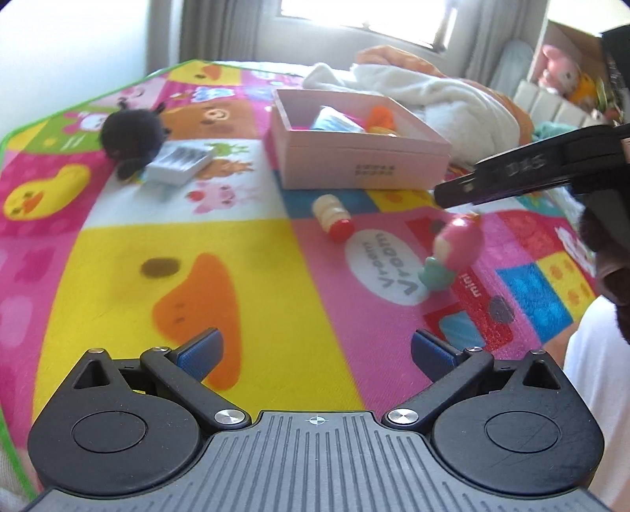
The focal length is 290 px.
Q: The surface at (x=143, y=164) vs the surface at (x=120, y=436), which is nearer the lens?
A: That would be the surface at (x=120, y=436).
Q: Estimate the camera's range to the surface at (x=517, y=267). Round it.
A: Roughly 28 centimetres from the viewpoint.
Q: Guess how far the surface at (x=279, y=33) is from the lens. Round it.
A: 155 centimetres from the camera.
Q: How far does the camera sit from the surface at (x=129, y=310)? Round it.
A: Roughly 16 centimetres.
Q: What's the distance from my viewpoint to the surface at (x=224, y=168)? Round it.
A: Around 31 centimetres.
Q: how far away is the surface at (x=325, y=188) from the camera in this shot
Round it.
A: It's 31 centimetres away.
